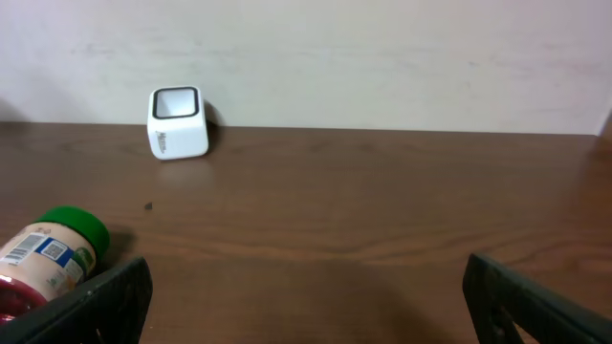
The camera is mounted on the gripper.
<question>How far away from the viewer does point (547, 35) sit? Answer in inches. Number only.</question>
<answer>19.7</answer>
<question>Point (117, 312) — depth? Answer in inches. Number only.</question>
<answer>3.0</answer>
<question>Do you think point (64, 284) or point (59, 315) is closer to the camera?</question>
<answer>point (59, 315)</answer>
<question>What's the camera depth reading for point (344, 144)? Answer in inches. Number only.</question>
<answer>21.4</answer>
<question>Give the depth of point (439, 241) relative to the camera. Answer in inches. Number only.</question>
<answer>13.3</answer>
